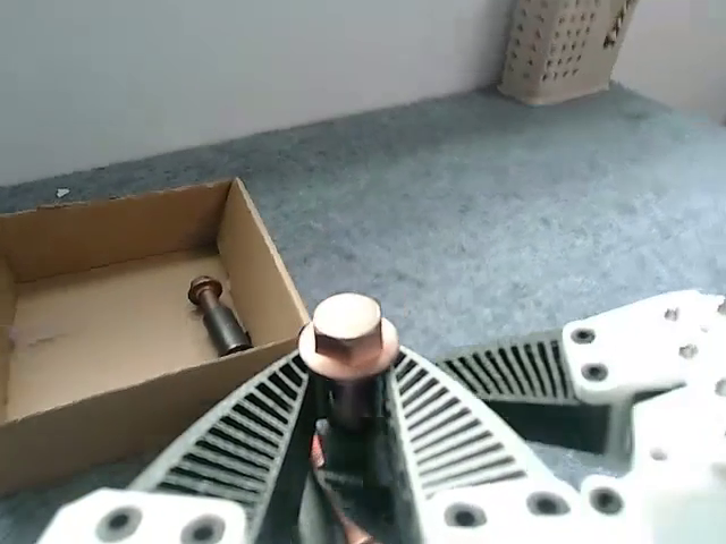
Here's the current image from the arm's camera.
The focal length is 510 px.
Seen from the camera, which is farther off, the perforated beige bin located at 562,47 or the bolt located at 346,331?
the perforated beige bin
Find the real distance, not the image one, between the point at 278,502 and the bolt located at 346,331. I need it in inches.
approximately 1.3 in
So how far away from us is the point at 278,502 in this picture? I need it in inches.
approximately 3.4 in
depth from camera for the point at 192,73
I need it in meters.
approximately 0.435 m
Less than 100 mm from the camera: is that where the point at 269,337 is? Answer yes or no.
no
